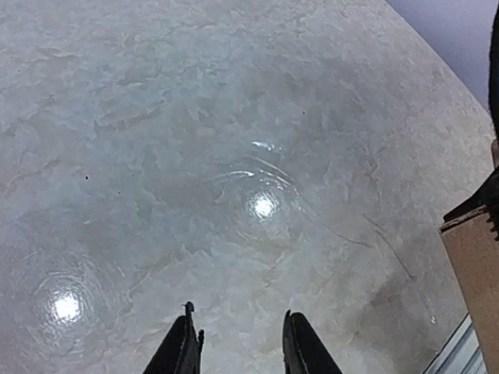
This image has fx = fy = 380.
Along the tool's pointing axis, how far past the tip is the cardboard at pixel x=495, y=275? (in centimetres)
Roughly 6.8 centimetres ahead of the tips.
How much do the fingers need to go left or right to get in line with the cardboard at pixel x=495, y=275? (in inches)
Close to 6.4 inches right.
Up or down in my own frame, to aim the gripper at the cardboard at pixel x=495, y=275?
Move the gripper down.
